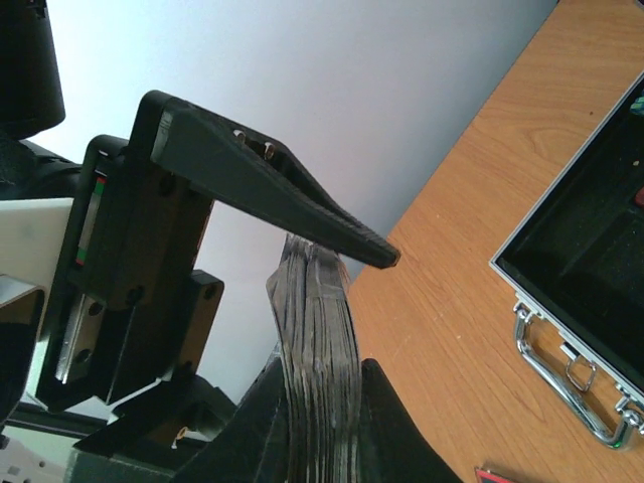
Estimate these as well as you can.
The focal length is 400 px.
the surface at (438, 409) depth value	36.2 cm
depth at the surface at (638, 327)	24.6 cm
nearer item, the surface at (435, 235) vs the surface at (185, 416)	The surface at (185, 416)
the surface at (624, 390) camera distance	21.7 cm
more remote of the surface at (229, 85) and the surface at (164, 156)	The surface at (229, 85)
real distance the surface at (438, 409) to the surface at (435, 235)	19.7 cm
direct distance the surface at (164, 156)–the surface at (638, 327)	29.0 cm
